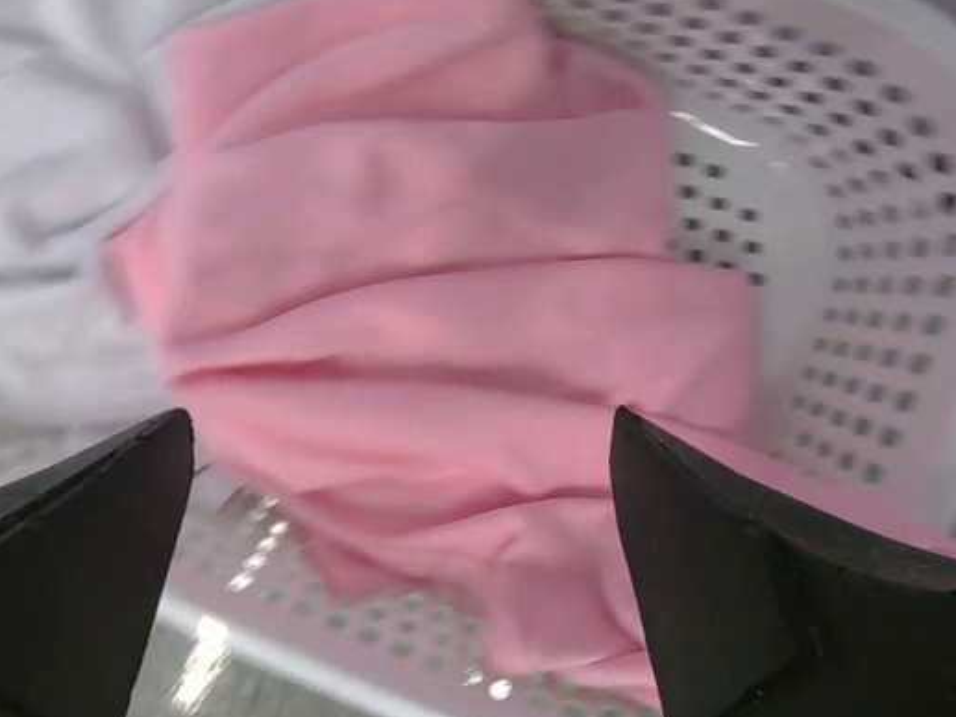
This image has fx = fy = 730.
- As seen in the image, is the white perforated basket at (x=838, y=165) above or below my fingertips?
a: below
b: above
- b
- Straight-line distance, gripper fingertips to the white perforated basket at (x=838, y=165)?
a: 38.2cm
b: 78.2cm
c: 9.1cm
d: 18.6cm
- d
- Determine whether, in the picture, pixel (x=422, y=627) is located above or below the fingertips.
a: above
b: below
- b
